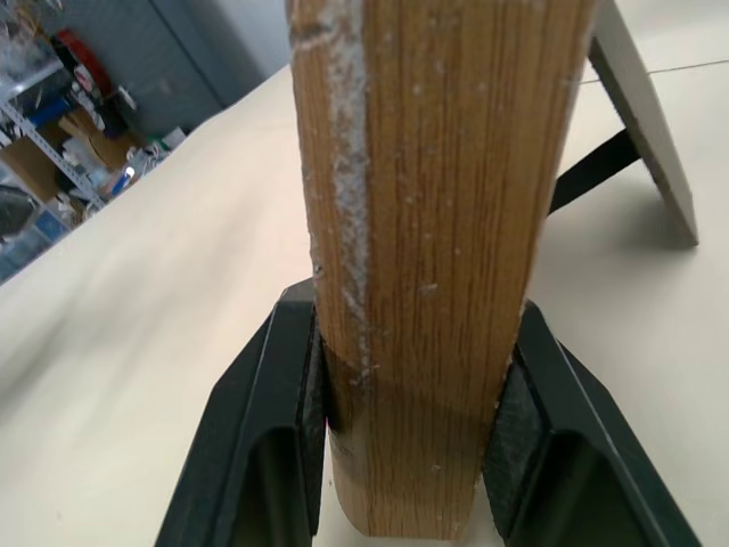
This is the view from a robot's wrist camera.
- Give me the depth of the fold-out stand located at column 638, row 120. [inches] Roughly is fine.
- ~4 in
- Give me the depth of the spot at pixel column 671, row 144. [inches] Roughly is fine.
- ~4 in
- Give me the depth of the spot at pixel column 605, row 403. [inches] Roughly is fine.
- ~2 in
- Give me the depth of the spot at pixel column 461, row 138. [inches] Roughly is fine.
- ~2 in
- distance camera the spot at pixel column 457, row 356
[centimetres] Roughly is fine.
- ~6 cm
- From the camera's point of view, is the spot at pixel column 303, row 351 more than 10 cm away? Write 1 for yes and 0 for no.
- 0
